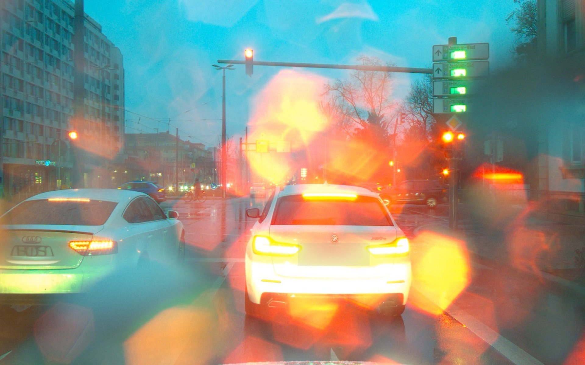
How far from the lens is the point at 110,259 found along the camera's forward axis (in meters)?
5.14

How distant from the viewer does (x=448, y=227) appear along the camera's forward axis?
4760 millimetres

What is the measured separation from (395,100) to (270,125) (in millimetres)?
53064

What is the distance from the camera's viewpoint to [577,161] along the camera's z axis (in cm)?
1674

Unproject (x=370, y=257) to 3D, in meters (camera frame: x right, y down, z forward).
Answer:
(0.72, 0.73, 4.87)

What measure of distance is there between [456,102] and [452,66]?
115 centimetres

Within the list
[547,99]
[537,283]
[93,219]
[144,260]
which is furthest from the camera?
[547,99]

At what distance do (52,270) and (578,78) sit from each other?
1667 cm

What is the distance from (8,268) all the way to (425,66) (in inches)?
560

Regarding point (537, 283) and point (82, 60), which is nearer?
point (537, 283)

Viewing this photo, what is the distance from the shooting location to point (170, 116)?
47.8m

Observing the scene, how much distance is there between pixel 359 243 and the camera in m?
4.87

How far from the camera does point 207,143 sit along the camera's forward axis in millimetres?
48856

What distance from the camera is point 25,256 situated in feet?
16.1

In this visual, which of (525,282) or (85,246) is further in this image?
(525,282)

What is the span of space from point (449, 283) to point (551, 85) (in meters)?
15.9

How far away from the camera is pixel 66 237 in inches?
199

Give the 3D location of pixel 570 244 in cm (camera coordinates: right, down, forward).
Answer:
(612, 139, 1102)

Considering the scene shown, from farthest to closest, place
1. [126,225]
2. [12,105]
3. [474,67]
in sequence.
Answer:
[12,105]
[474,67]
[126,225]

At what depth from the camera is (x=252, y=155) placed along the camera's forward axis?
6922 cm

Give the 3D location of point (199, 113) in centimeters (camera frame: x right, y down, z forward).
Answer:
(-964, -617, 4827)

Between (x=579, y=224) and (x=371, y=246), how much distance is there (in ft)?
45.1
